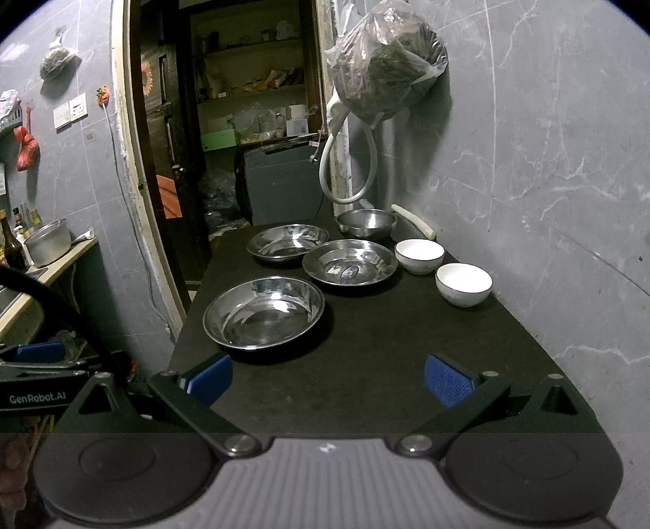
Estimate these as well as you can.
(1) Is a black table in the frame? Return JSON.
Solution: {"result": true}
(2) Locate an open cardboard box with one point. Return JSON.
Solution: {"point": null}
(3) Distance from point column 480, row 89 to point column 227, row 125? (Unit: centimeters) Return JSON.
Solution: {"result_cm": 200.1}
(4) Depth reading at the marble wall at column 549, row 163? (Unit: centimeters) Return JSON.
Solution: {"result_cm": 26.9}
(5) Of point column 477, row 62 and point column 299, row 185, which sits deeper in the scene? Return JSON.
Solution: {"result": "point column 299, row 185"}
